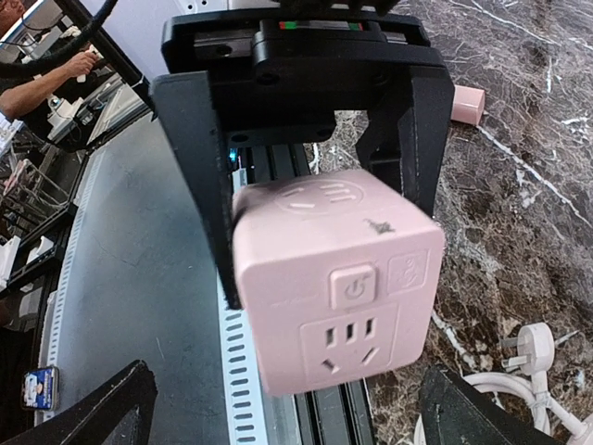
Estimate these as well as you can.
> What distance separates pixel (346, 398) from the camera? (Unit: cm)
22.5 centimeters
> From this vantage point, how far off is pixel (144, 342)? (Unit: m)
0.332 meters
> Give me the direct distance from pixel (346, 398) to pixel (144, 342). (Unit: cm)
24.1 centimeters
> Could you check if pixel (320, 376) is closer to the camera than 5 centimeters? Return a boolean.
false
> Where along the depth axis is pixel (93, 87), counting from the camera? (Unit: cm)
105.7 centimeters
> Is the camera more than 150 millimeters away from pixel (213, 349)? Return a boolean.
true
